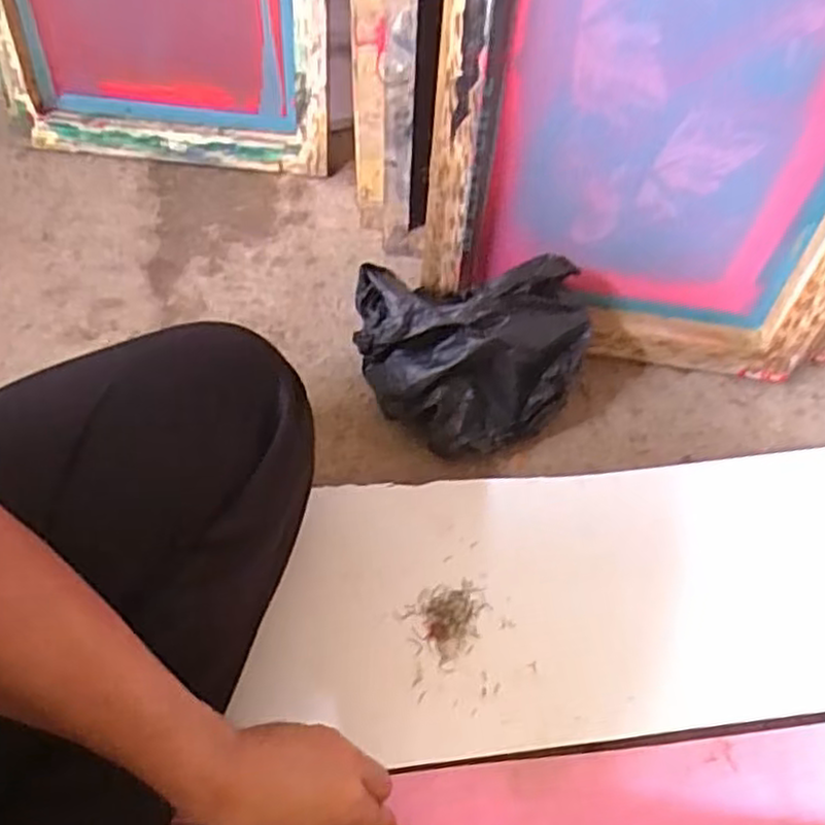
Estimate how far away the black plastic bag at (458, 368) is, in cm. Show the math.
Endpoints: (353, 337), (590, 337)
Real size ≈ 21.5 cm
Size in the image = 590 - 353 = 237 px
Focal length ≈ 740 px
Depth = focal length * real size / size in the image = 740 * 21.5 / 237 = 67.1 cm
